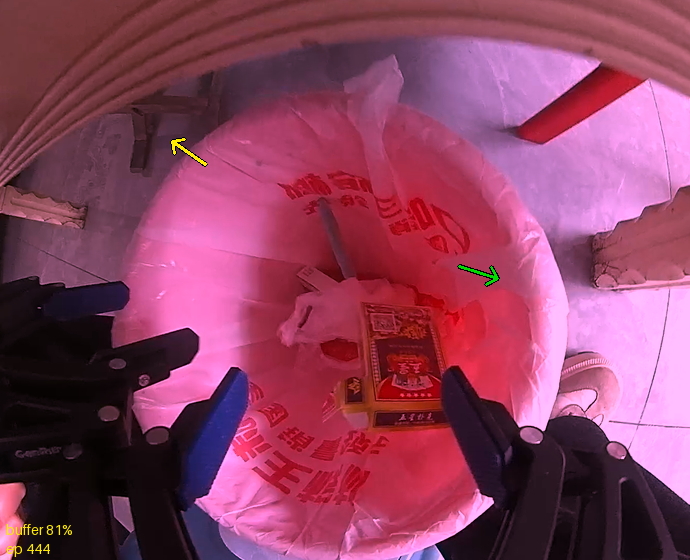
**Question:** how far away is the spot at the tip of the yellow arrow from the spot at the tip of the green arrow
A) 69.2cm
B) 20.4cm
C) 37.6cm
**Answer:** A

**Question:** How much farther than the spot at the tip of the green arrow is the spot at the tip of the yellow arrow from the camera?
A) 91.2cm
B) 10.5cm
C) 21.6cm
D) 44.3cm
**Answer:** D

